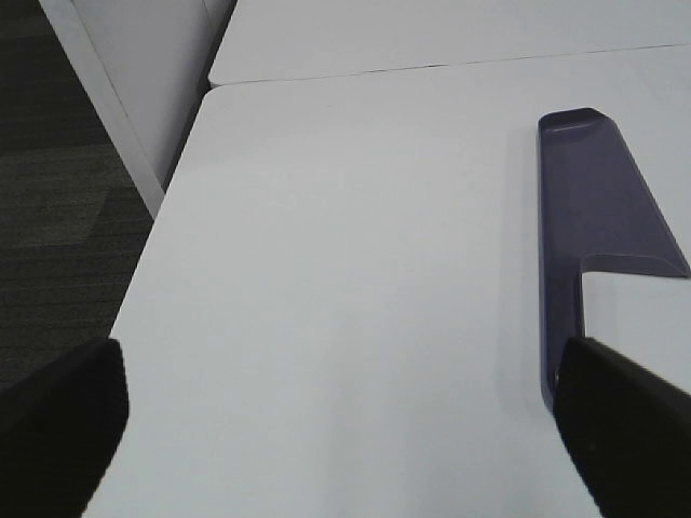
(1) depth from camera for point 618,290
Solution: 42.7 cm.
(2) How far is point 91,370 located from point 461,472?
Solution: 30.3 cm.
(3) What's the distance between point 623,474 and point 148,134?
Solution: 57.6 cm.
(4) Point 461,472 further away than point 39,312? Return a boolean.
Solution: False
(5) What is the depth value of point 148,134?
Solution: 58.6 cm.
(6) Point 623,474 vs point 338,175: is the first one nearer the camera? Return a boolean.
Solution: True
